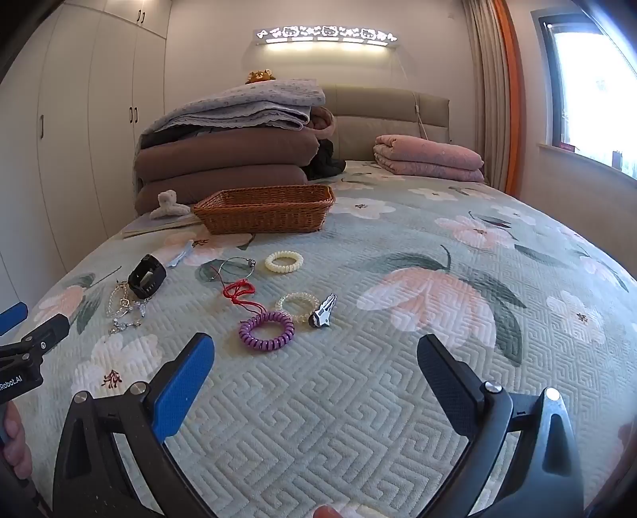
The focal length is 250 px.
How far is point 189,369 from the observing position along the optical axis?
7.8 cm

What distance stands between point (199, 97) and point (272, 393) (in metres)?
2.268

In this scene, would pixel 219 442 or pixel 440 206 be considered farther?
pixel 440 206

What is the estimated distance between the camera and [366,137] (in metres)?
1.581

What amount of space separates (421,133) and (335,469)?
2046 mm

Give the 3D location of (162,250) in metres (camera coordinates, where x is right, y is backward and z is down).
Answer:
(-0.313, -0.423, -0.029)

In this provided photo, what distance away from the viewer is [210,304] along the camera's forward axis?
27.7cm

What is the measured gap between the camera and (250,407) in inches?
6.46

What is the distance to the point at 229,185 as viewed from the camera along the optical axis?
27.05 inches

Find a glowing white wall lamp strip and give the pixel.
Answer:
[325, 38]

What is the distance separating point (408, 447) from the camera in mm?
130

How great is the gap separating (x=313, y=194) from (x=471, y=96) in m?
2.248

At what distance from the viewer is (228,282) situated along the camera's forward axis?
316 millimetres

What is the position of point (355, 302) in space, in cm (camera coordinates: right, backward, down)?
(4.4, -27.9, 4.4)

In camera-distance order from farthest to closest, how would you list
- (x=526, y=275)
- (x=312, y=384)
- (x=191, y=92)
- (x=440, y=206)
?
(x=191, y=92) → (x=440, y=206) → (x=526, y=275) → (x=312, y=384)

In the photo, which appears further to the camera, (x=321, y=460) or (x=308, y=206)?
(x=308, y=206)

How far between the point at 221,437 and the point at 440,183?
1.274 metres

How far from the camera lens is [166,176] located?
0.666 meters
